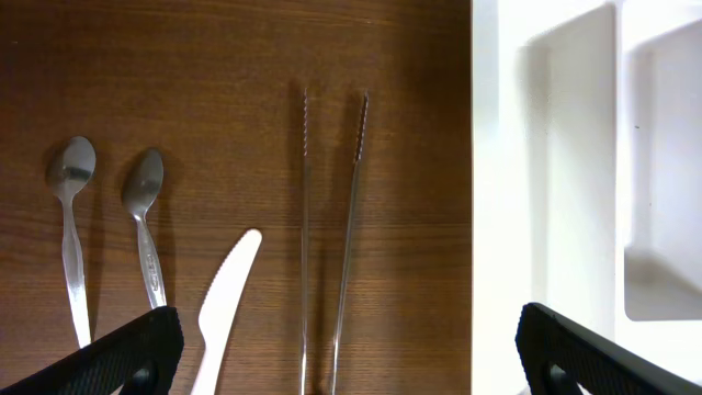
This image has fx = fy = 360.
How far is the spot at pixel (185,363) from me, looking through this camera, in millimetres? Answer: 235 mm
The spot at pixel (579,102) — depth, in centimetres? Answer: 23.3 cm
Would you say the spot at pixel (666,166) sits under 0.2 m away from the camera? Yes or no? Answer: no
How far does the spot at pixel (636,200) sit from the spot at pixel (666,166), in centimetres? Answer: 3.0 cm
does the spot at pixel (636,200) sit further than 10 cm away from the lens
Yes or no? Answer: yes
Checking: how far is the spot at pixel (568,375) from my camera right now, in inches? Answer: 3.0 in
